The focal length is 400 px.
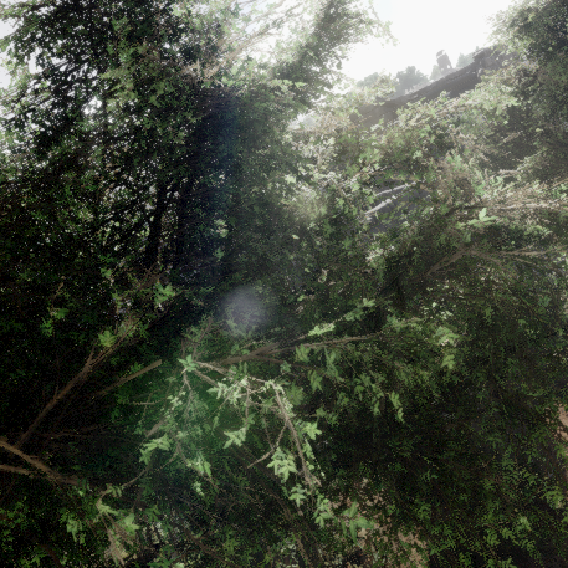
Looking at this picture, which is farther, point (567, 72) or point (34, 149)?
point (567, 72)

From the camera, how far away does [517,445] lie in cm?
335

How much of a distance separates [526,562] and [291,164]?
289 inches

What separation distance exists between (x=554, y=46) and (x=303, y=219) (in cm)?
696

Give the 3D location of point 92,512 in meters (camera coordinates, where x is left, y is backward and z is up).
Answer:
(0.57, -1.23, -0.67)

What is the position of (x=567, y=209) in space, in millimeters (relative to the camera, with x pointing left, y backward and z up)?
(-2076, -2889, 563)

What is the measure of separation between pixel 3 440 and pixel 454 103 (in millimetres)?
5271

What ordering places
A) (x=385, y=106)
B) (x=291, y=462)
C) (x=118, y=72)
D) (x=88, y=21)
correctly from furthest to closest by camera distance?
(x=385, y=106) > (x=88, y=21) > (x=118, y=72) > (x=291, y=462)

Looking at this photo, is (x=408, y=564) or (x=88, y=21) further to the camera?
(x=408, y=564)

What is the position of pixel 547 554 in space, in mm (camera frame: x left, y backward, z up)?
(-4193, -6763, -4254)

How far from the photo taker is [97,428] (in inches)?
57.6

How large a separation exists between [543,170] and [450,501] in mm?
6015

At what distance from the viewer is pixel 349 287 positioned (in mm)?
2867

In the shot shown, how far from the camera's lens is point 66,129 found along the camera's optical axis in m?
3.57

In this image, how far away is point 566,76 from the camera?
6523mm

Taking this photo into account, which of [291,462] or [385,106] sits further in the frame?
[385,106]

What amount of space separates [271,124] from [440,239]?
1.57 meters

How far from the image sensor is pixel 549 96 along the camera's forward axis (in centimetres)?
722

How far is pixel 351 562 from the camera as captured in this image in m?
7.44

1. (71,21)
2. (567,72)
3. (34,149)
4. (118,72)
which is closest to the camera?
(118,72)

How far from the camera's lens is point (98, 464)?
1284 mm

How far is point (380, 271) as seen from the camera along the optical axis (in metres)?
2.64

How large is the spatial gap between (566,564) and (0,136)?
9.30 metres
